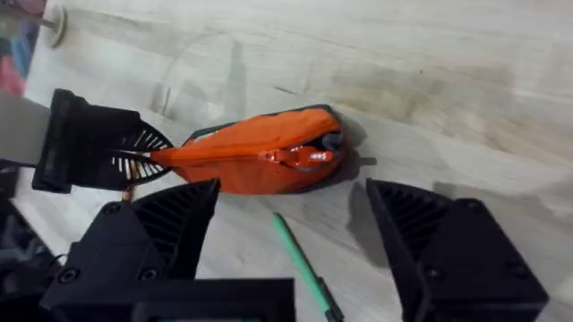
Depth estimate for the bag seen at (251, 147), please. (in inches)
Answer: Estimated at 11.7 in.
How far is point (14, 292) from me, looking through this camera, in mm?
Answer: I'd say 448 mm.
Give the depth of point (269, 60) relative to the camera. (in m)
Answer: Depth: 0.407 m.
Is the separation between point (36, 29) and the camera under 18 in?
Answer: No.
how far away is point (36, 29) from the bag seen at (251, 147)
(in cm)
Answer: Around 100.8 cm, point to point.
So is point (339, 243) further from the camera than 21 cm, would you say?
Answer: Yes.
